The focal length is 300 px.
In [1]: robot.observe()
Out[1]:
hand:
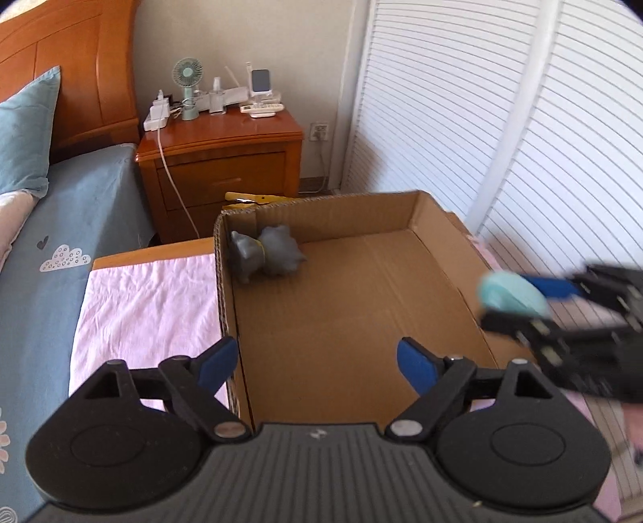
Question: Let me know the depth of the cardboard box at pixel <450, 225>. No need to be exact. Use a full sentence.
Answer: The cardboard box at pixel <450, 225> is at a depth of 316 millimetres.

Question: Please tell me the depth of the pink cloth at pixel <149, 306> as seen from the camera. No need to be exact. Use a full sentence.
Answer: The estimated depth of the pink cloth at pixel <149, 306> from the camera is 291 millimetres.

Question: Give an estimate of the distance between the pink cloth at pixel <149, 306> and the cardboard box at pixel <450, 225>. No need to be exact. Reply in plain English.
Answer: Straight-line distance, the pink cloth at pixel <149, 306> to the cardboard box at pixel <450, 225>: 349 millimetres.

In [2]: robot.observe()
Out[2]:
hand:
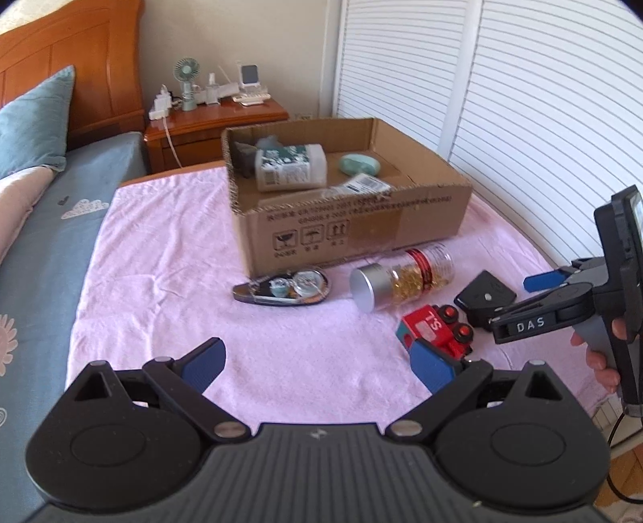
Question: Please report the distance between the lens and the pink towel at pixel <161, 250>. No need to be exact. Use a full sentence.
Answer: The pink towel at pixel <161, 250> is at a depth of 305 millimetres.

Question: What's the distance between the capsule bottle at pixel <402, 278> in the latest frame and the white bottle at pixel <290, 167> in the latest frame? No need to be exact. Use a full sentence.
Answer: The white bottle at pixel <290, 167> in the latest frame lies at a distance from the capsule bottle at pixel <402, 278> in the latest frame of about 185 millimetres.

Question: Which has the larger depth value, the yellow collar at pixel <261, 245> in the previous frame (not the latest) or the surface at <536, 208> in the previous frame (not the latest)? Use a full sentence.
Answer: As for the yellow collar at pixel <261, 245> in the previous frame (not the latest) and the surface at <536, 208> in the previous frame (not the latest), the farther away is the surface at <536, 208> in the previous frame (not the latest).

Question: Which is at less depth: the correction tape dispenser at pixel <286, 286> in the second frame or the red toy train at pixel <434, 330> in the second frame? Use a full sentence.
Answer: The correction tape dispenser at pixel <286, 286> in the second frame and the red toy train at pixel <434, 330> in the second frame differ in depth, and the closer of them is the red toy train.

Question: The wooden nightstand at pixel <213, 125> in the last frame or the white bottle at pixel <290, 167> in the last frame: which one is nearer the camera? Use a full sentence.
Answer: Between the wooden nightstand at pixel <213, 125> in the last frame and the white bottle at pixel <290, 167> in the last frame, the one that comes first in depth is the white bottle.

